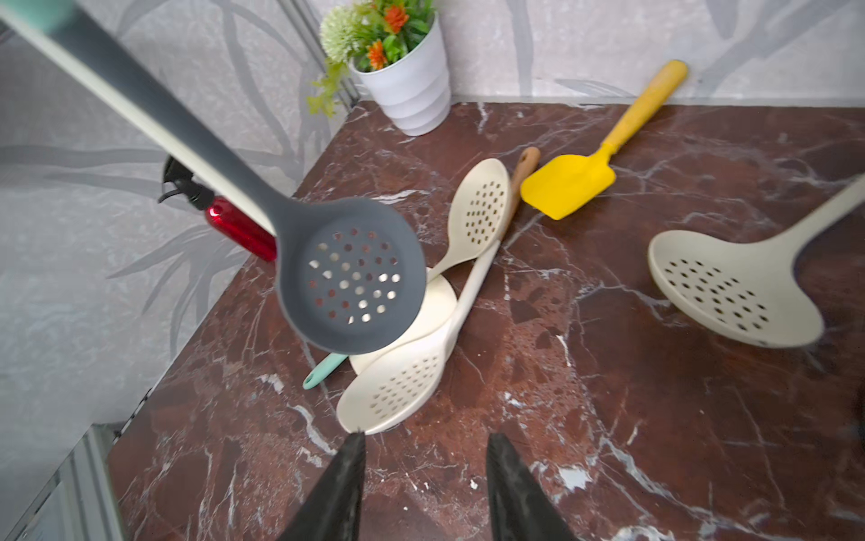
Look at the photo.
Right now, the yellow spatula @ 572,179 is 12.5 in from the gripper tips.
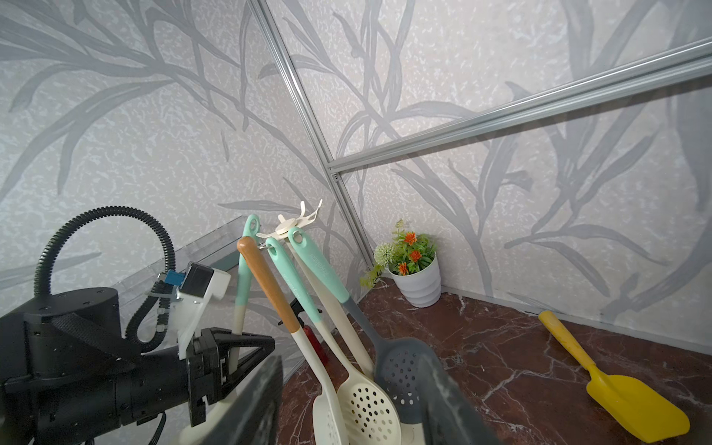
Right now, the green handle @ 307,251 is 7.1 in from the gripper tips.
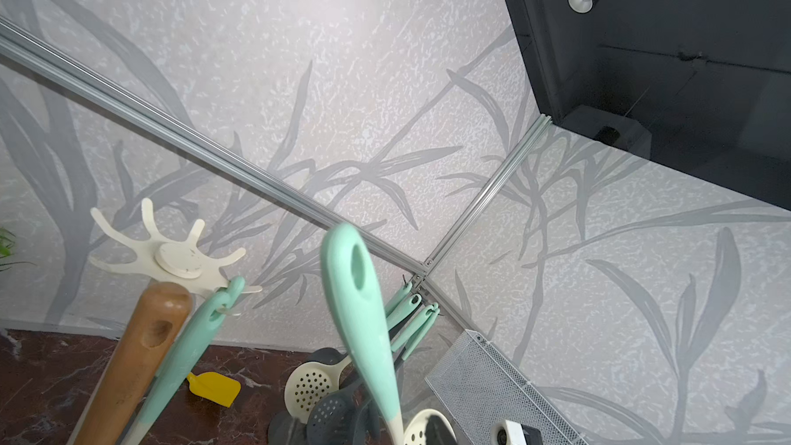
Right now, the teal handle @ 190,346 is 5.3 in from the gripper tips.
